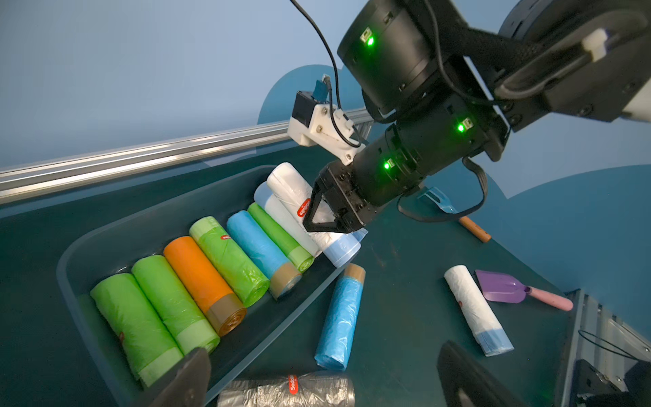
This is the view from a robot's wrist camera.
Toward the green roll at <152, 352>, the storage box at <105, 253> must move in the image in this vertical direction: down.
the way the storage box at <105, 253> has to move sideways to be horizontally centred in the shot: right.
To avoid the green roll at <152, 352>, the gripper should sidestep right.
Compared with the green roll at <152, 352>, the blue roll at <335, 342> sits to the right in the photo.
